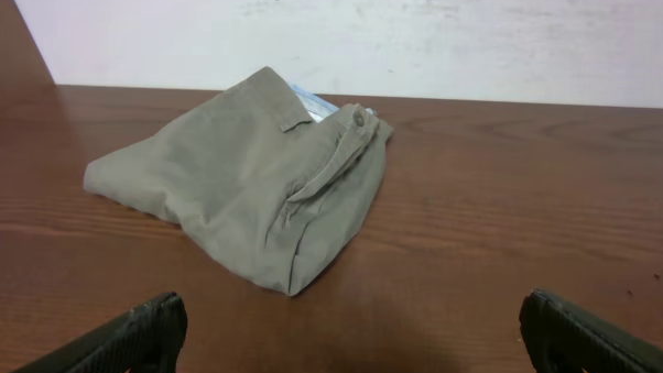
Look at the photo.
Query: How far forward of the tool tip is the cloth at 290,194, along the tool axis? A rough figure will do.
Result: Roughly 21 cm ahead of the tips.
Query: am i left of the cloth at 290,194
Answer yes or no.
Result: no
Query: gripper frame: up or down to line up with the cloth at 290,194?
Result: The gripper should go down.
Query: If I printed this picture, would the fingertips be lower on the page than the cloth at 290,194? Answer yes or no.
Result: Yes.
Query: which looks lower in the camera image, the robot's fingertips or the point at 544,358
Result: The point at 544,358 is lower in the camera image.
